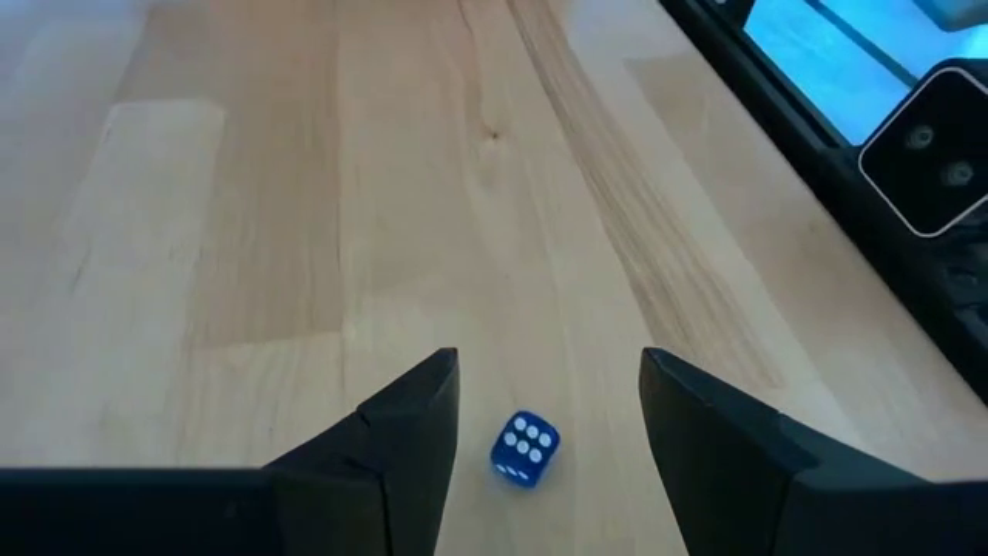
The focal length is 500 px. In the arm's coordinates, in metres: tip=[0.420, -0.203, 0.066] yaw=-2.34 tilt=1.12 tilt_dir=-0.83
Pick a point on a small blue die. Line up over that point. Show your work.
Small blue die: at (525, 450)
Where the gripper would land: (527, 426)
Offset right in the picture ≈ -0.001 m
Offset up in the picture ≈ -0.005 m
Picture right, in the arm's axes = (cos(yaw), sin(yaw)) = (cos(-2.34), sin(-2.34)) = (-0.696, -0.718)
Picture up, in the arm's axes = (-sin(yaw), cos(yaw)) = (0.718, -0.696)
Move = offset right × picture right + offset up × picture up = -0.001 × (-0.696, -0.718) + (-0.005) × (0.718, -0.696) = (-0.003, 0.004) m
Goal = tip + move = (0.420, -0.203) + (-0.003, 0.004) = (0.417, -0.199) m
Length of the move = √((-0.003)² + 0.004²) = 0.005 m
Lined up before the move (within 0.02 m)? 0.005 < 0.02, so yes
